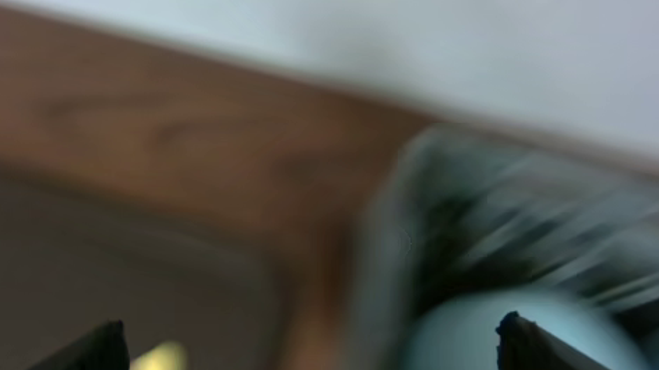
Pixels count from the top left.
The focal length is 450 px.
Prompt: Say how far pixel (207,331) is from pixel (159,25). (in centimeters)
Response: Around 27.6cm.

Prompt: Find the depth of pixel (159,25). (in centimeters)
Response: Pixel (159,25) sits about 40.5cm away.

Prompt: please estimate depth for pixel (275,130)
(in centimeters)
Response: Depth: 38.2cm.

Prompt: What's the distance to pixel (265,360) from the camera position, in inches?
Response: I'd estimate 11.4in.

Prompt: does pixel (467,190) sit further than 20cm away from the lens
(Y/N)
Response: Y.

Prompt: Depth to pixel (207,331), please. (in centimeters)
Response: 29.2cm, roughly.

